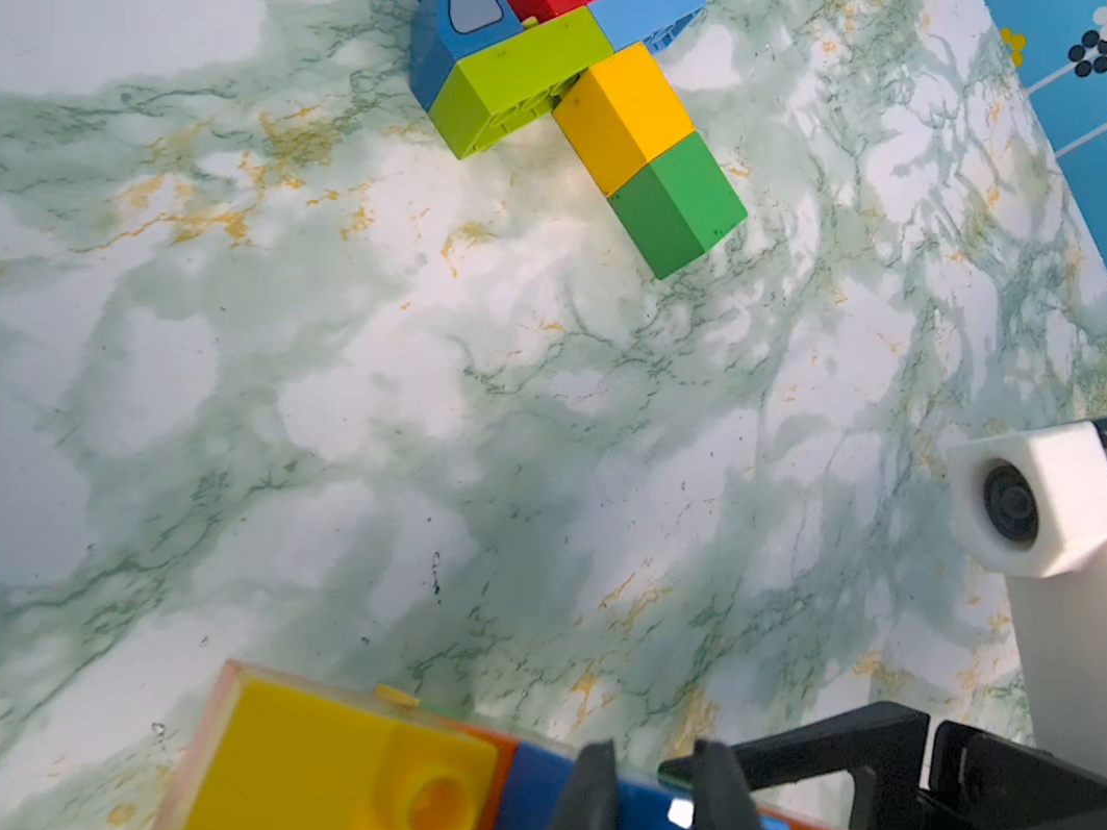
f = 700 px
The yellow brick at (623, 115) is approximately 0.043 m in width.
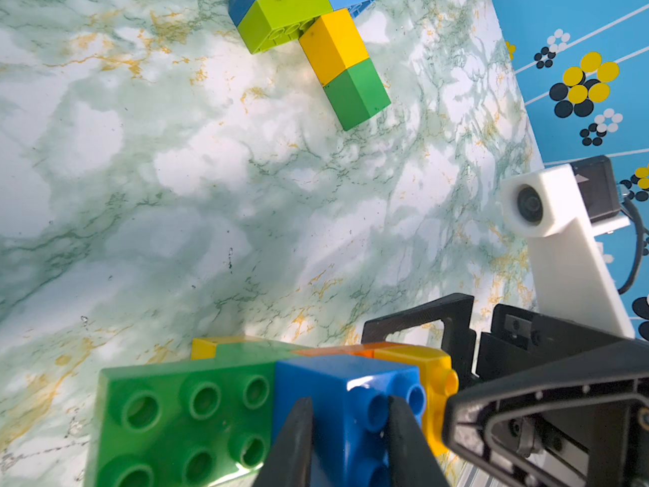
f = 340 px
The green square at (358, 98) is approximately 0.043 m in width.
